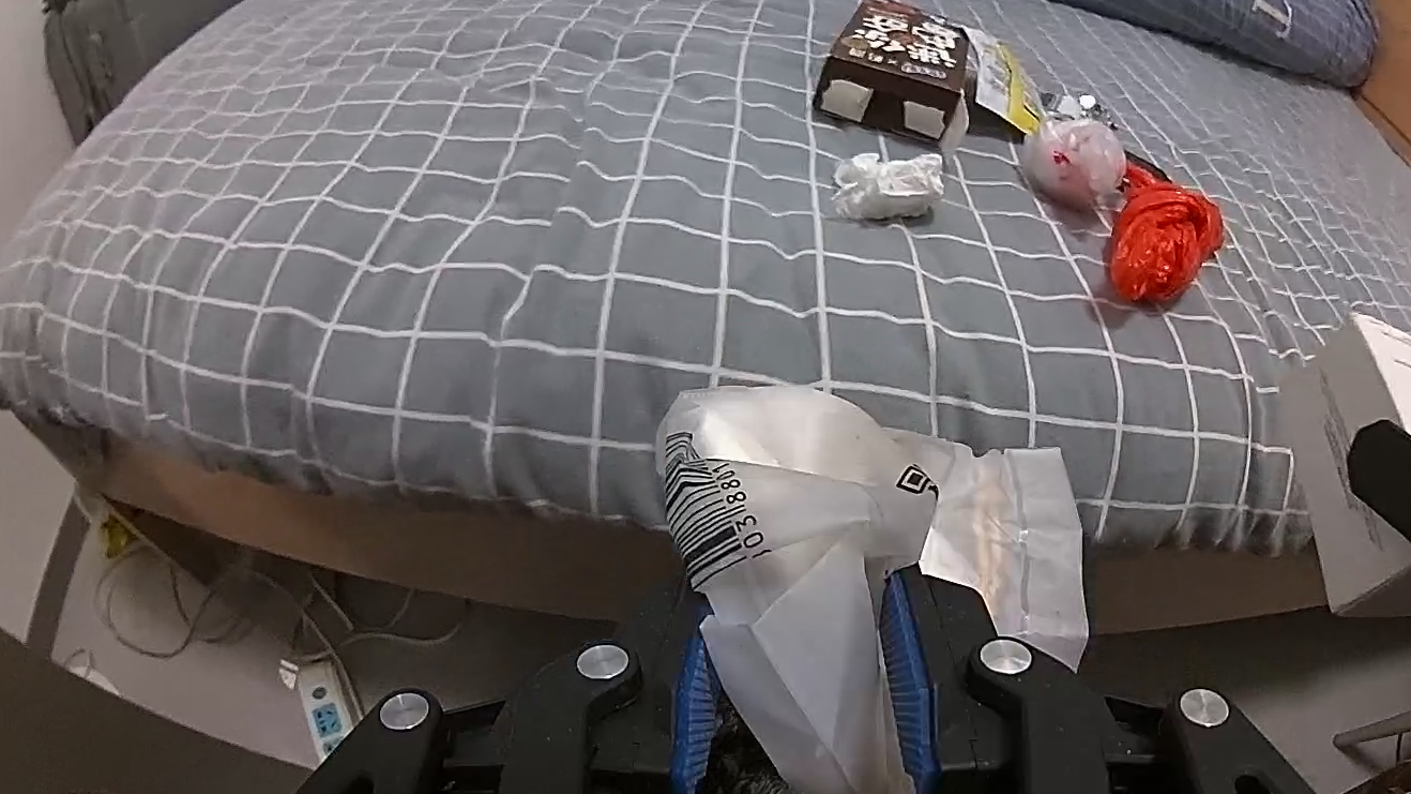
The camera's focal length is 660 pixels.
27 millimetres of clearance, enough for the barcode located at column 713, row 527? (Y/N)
Y
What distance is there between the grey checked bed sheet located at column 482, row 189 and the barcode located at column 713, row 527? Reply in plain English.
I'd say 302 millimetres.
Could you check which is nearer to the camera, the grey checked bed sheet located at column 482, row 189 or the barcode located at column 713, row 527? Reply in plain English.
That's the barcode.
